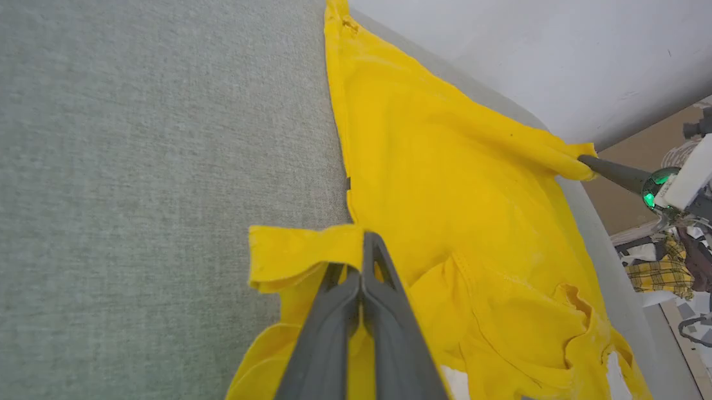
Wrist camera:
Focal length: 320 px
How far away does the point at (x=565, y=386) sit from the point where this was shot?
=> The depth is 7.6 inches.
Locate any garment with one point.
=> (x=451, y=217)
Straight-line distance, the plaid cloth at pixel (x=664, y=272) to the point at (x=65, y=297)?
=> approx 52.1 inches
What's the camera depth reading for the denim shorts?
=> I can't find the denim shorts in this picture.
